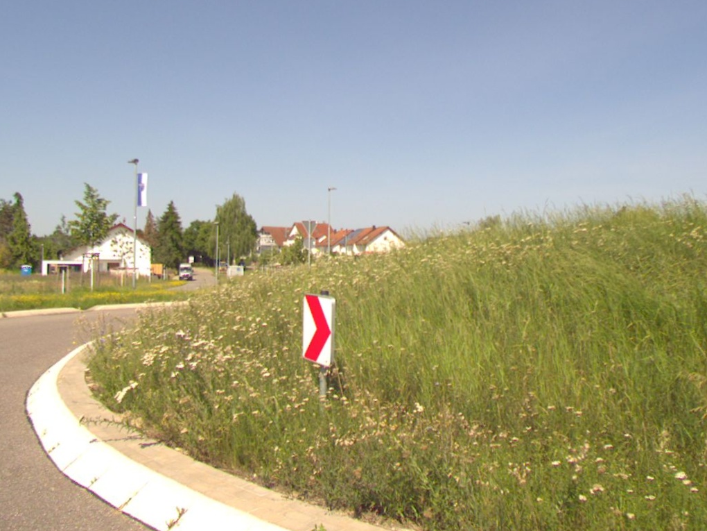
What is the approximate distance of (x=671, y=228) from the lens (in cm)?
819

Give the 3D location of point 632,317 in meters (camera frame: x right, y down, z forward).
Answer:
(1.99, 0.36, 5.04)

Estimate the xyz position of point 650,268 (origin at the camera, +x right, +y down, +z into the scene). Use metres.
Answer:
(2.70, 0.03, 6.39)

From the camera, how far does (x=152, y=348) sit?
28.2 ft

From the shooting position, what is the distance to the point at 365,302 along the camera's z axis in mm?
7424

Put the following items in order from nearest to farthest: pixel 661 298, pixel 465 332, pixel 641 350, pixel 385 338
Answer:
pixel 641 350, pixel 661 298, pixel 465 332, pixel 385 338

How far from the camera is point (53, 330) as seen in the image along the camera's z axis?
17019 millimetres

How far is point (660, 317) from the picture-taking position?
5.13 m

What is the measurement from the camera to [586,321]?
17.2 feet

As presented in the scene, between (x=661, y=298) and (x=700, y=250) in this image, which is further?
(x=700, y=250)

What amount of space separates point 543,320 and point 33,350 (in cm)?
1016

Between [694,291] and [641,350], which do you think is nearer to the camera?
[641,350]

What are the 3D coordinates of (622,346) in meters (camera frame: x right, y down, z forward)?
(1.88, 0.54, 4.92)

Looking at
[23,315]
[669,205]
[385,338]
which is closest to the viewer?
[385,338]

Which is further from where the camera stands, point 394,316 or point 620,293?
point 394,316

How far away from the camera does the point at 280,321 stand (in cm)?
827

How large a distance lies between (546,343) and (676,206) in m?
4.88

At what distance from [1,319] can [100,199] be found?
9.51 metres

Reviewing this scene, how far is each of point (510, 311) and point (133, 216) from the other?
2823cm

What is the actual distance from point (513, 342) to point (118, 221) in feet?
86.3

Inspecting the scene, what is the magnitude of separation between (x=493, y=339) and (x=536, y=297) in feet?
2.85

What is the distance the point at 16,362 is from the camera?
10851 mm

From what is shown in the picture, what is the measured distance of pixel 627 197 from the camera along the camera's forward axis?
1001cm
